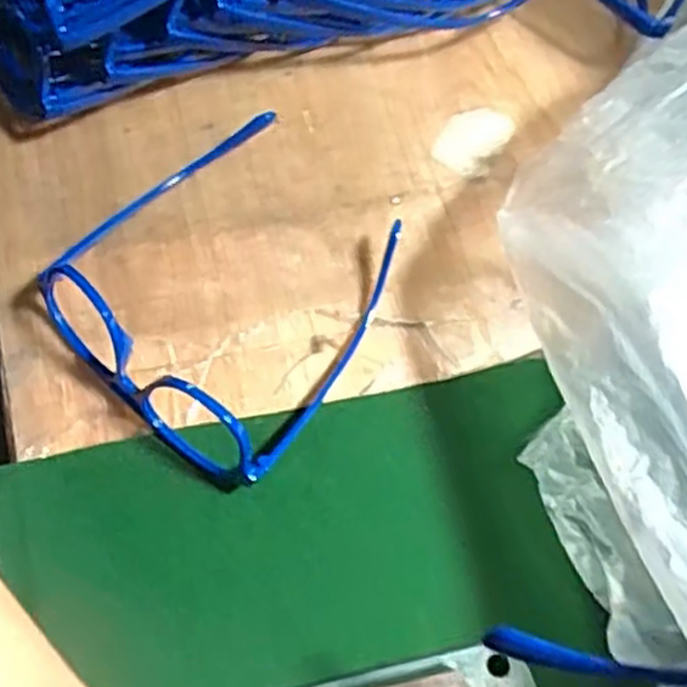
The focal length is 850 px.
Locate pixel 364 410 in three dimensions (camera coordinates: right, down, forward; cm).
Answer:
(0.8, 2.8, 36.6)

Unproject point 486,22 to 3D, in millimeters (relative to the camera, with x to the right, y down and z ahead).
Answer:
(69, -159, 429)

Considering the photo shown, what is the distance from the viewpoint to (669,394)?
289mm

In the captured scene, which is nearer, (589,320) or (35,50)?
(589,320)

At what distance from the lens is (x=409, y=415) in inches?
14.51

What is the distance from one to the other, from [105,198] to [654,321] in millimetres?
233

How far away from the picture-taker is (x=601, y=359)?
1.026 ft

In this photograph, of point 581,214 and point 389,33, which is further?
point 389,33

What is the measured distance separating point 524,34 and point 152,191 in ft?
0.65

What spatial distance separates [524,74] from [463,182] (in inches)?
2.78

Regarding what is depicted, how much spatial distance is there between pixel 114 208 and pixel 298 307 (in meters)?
0.10

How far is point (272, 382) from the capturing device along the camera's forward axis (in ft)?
1.19

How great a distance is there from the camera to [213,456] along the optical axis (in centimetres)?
34.4

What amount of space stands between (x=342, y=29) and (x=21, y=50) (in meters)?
0.15

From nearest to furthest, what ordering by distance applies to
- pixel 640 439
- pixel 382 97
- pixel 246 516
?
1. pixel 640 439
2. pixel 246 516
3. pixel 382 97

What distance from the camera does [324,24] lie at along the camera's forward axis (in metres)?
0.40

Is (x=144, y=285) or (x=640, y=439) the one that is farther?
(x=144, y=285)

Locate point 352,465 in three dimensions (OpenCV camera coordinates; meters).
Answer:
(0.003, 0.050, 0.358)

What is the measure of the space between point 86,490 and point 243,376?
8.0 centimetres

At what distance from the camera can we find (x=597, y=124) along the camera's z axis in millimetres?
352

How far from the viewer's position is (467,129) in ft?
1.38

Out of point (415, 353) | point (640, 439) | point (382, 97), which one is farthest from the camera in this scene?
point (382, 97)

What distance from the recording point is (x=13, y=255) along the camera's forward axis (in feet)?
1.18
